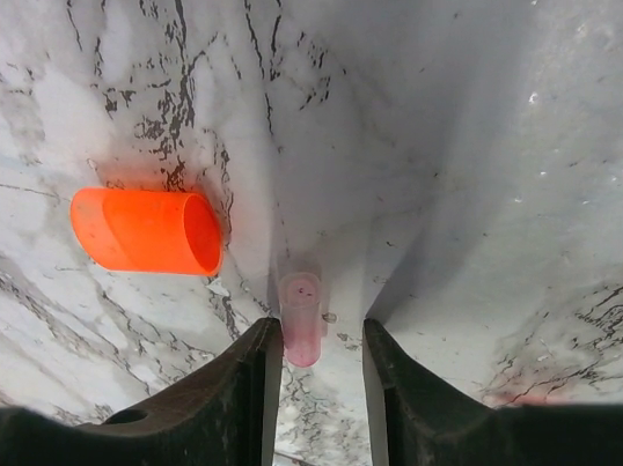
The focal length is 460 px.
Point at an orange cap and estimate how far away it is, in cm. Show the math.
Pixel: (147, 231)
Endpoints: (73, 227), (221, 235)
Size in pixels = sqrt((221 - 73)**2 + (235 - 227)**2) = 148 px
True size ~ 3.6 cm
Distance from the camera = focal length * true size / size in pixels = 460 * 3.6 / 148 = 11.2 cm
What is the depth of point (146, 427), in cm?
6.4
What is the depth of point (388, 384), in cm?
8.9
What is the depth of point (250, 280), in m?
0.14
